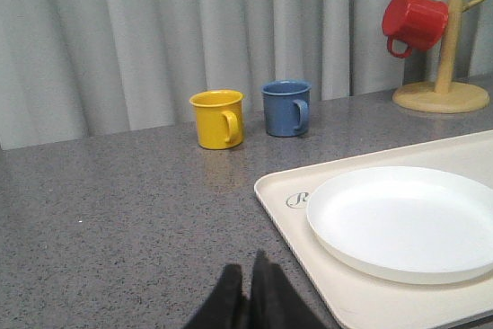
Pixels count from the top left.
Q1. If the two objects switched spots, which would shift right in the camera's view, the yellow mug or the wooden mug tree?
A1. The yellow mug

Q2. Would the yellow mug have to move rightward in the image to sit directly above or below the wooden mug tree?
A2. Yes

